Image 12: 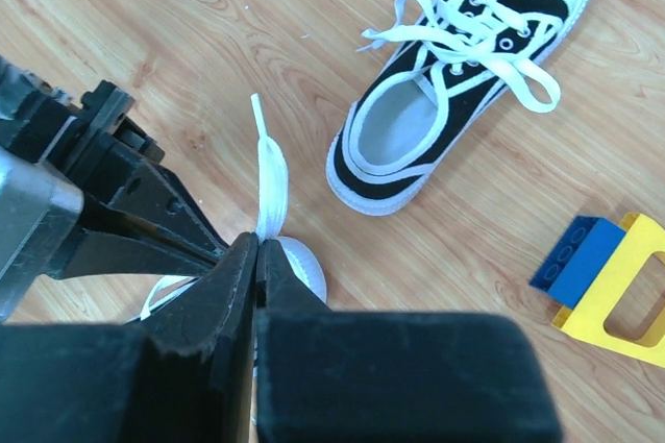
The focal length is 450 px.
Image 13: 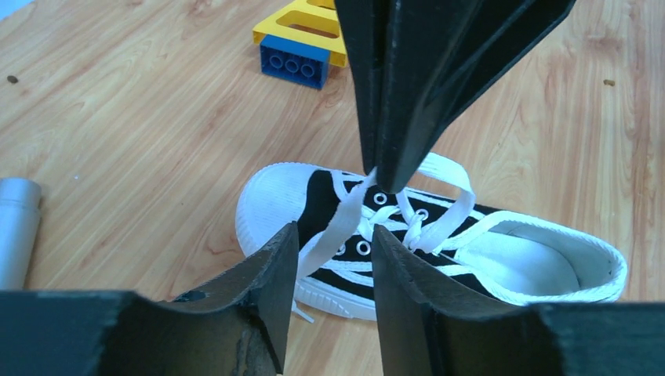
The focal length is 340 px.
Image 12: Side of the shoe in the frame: right.
